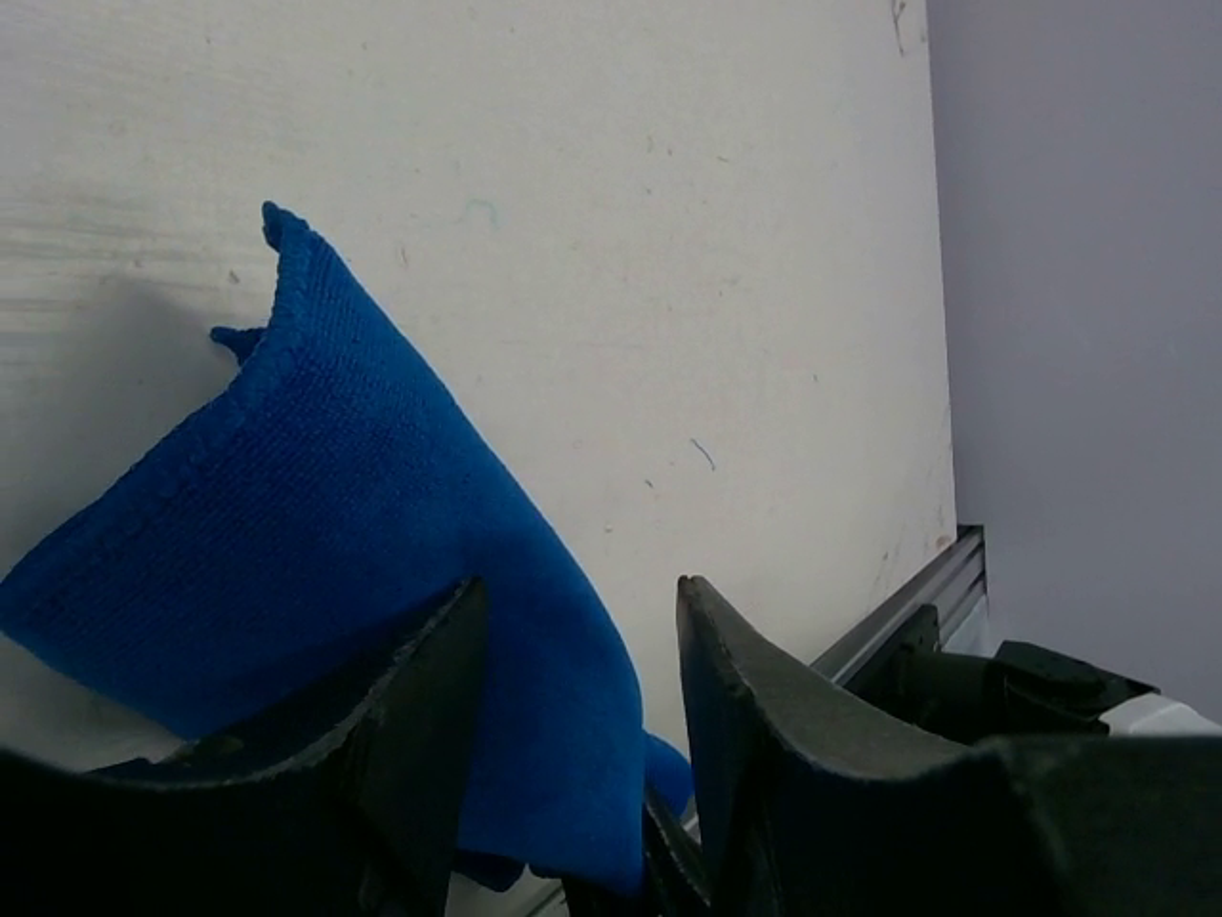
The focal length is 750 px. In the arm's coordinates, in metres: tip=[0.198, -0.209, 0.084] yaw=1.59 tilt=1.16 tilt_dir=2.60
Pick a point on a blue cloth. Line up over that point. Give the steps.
Blue cloth: pixel (329, 495)
Going straight down, the gripper lands at: (550, 584)
Offset right in the image ≈ -0.047 m
Offset up in the image ≈ 0.018 m
Image right, in the arm's axes = (cos(yaw), sin(yaw)) = (cos(1.59), sin(1.59)) = (-0.019, 1.000)
Image up, in the arm's axes = (-sin(yaw), cos(yaw)) = (-1.000, -0.019)
Move = offset right × image right + offset up × image up = -0.047 × (-0.019, 1.000) + 0.018 × (-1.000, -0.019) = (-0.017, -0.047) m
Target = tip + move = (0.198, -0.209) + (-0.017, -0.047) = (0.181, -0.256) m
Length of the move = √((-0.017)² + (-0.047)²) = 0.050 m
Lined up already (within 0.02 m)? 0.050 ≥ 0.02, so no
